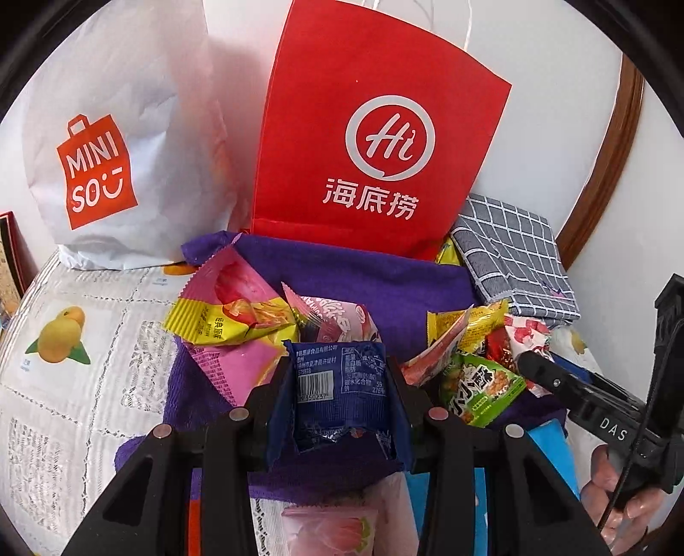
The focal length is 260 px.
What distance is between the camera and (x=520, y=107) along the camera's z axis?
26.3cm

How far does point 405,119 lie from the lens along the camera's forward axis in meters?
0.186

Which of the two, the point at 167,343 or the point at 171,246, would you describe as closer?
the point at 167,343

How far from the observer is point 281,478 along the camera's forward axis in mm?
105

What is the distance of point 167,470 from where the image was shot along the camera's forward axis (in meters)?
0.047

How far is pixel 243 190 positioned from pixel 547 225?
588 millimetres

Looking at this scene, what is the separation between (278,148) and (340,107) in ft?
0.208

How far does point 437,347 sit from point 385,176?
6.31 inches

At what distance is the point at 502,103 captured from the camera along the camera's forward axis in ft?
0.570

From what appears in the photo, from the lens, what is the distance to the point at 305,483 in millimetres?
107

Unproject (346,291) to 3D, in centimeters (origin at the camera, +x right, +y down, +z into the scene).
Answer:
(0.9, -0.6, 26.5)

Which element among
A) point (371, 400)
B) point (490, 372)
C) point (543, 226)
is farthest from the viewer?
point (543, 226)

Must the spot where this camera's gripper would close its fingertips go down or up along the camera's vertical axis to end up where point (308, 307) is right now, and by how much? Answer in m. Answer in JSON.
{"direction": "up", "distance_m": 0.029}

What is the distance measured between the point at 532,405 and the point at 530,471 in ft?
0.686

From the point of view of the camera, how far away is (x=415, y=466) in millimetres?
60

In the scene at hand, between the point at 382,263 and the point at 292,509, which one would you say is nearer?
the point at 292,509

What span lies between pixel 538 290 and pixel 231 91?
1.593 ft

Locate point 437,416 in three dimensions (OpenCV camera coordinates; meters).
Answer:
(0.031, 0.037, 0.071)

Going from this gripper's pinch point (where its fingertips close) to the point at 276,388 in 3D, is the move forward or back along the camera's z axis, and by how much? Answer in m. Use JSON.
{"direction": "back", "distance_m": 0.045}

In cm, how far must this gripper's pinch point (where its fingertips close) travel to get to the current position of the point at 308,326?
3.3

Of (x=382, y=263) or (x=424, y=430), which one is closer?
(x=424, y=430)

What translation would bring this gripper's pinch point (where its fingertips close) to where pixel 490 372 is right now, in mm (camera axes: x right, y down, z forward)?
(113, 20, 33)

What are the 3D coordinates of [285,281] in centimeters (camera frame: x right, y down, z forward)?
(-5.0, -1.5, 25.0)

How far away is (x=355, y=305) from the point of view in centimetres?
16.4

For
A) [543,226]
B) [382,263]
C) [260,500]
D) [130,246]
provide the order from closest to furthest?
[260,500]
[130,246]
[382,263]
[543,226]

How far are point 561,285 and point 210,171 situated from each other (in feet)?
1.957

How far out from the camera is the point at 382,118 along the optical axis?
185 millimetres
